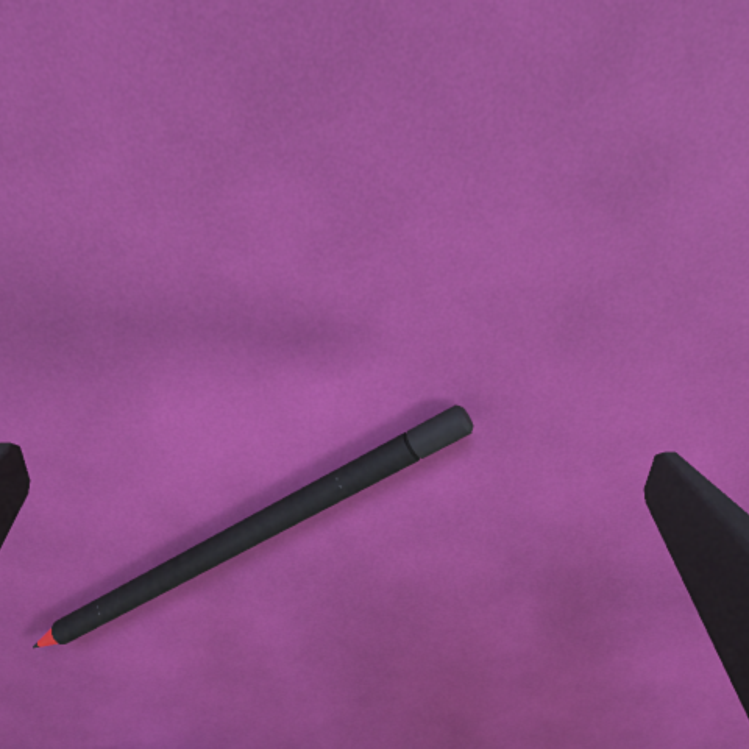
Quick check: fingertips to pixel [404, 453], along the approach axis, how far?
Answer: around 0.035 m
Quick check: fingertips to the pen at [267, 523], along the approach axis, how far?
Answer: around 0.036 m
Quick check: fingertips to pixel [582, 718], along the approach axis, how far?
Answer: around 0.045 m
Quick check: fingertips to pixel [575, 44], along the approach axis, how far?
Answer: around 0.039 m
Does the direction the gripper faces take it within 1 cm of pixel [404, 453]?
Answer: no
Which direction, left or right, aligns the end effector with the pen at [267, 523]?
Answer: left
